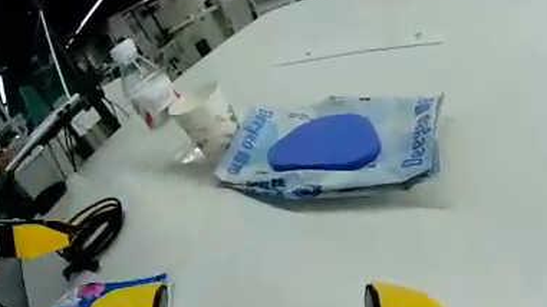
(1) Is pulling the white cup to the right in the photo a way to move it away from the pale blue packet at <405, 121>?
Solution: no
(2) For a vector drawn from the pale blue packet at <405, 121> to the white cup in image coordinates, does its horizontal component point left or right?
Solution: left
